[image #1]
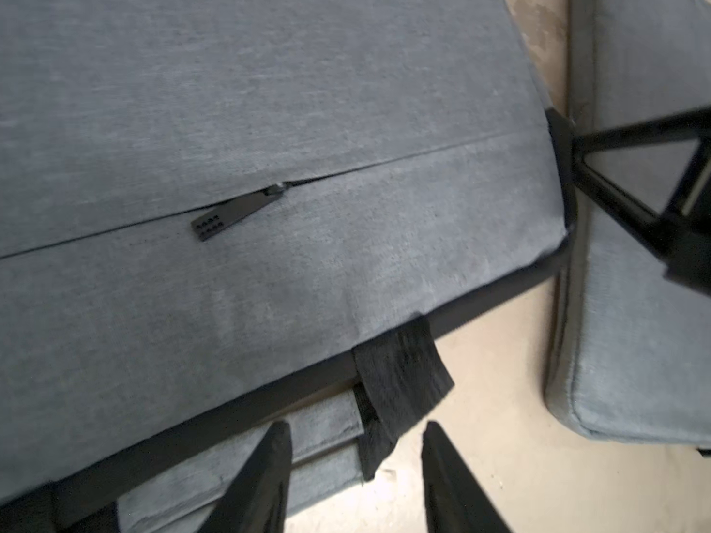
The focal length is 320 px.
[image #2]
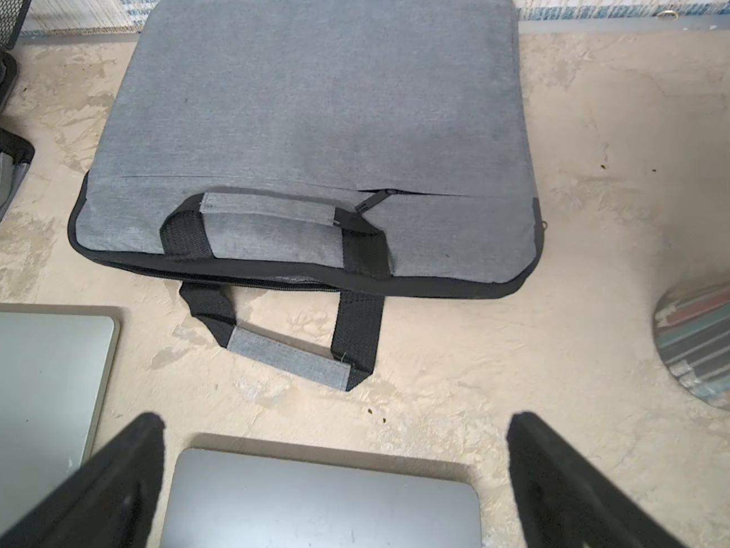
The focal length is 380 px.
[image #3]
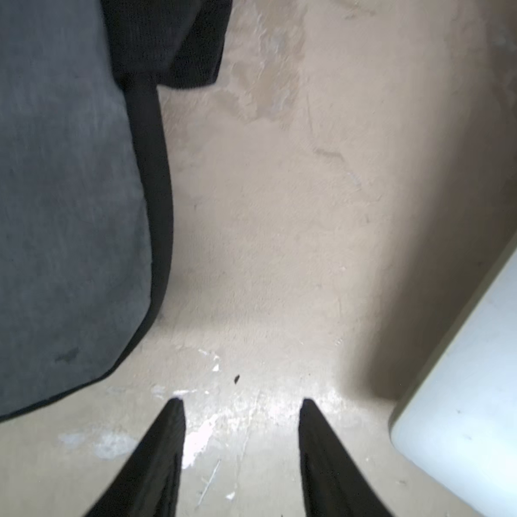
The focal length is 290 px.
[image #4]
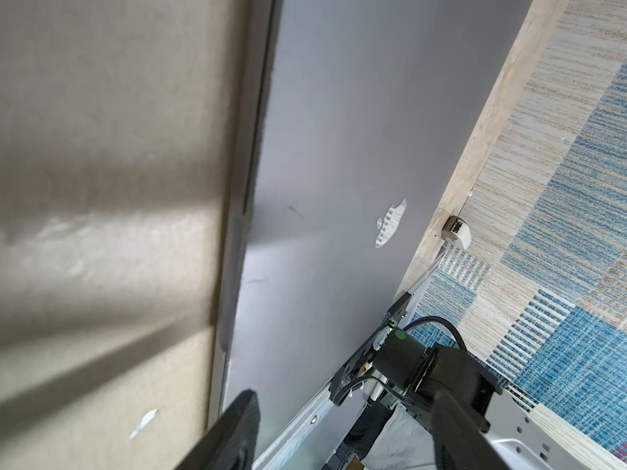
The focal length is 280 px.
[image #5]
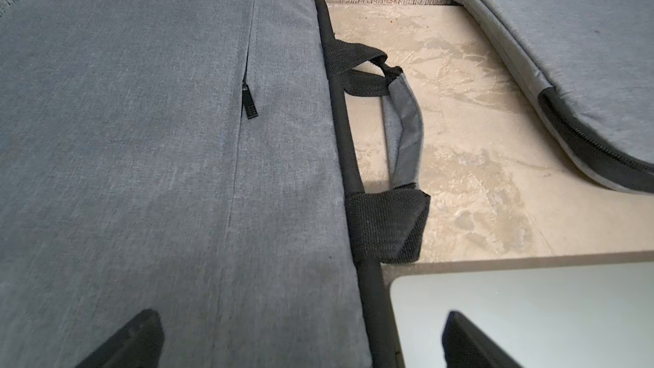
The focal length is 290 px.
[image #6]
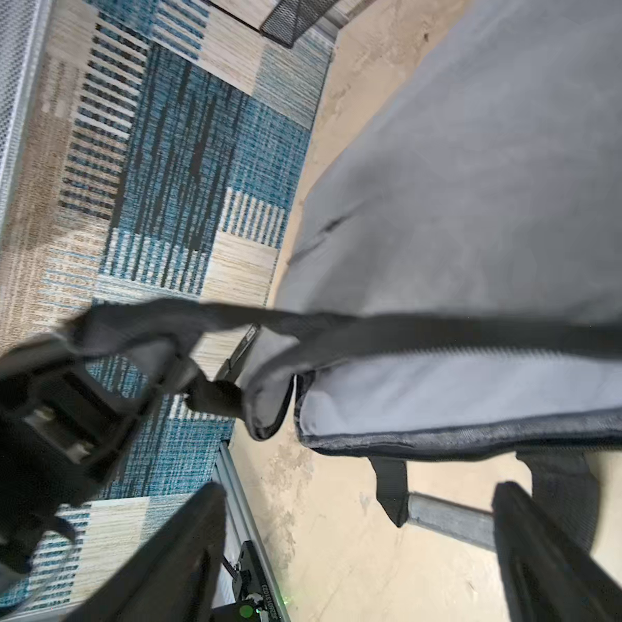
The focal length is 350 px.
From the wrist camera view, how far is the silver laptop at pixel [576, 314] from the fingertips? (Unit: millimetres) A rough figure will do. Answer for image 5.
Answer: 155mm
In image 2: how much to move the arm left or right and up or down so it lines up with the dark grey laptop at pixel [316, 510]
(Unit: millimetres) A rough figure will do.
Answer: left: 15mm, then down: 192mm
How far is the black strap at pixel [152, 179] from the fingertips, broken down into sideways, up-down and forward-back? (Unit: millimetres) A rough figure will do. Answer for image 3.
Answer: left: 41mm, then up: 57mm, then forward: 64mm
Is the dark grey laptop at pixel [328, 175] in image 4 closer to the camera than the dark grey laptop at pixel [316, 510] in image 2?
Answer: yes
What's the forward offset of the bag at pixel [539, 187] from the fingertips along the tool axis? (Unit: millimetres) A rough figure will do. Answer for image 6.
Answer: 125mm
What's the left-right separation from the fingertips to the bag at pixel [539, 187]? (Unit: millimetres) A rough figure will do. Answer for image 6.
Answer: right: 92mm
